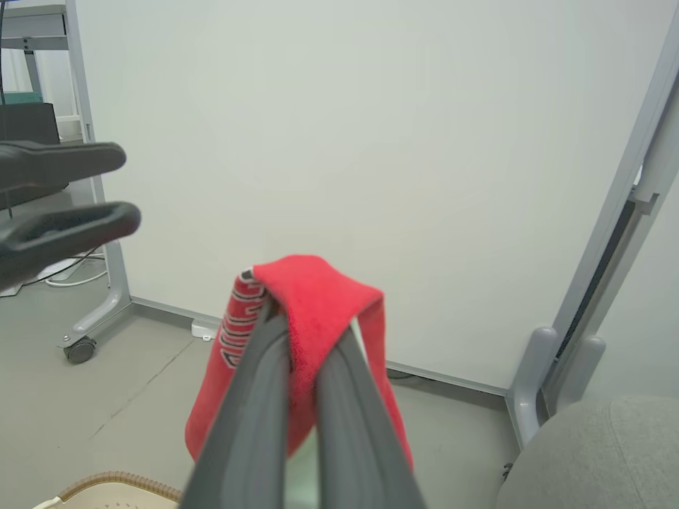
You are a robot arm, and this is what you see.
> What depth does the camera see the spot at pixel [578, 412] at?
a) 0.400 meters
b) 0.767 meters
a)
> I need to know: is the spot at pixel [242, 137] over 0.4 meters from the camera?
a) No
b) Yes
b)
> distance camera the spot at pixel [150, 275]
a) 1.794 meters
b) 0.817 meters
b)
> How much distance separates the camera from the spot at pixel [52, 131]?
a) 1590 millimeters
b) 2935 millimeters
a)
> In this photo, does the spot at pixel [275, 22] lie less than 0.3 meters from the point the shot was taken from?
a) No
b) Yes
a)
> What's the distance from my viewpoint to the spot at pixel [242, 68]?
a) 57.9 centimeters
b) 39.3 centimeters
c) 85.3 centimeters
a)
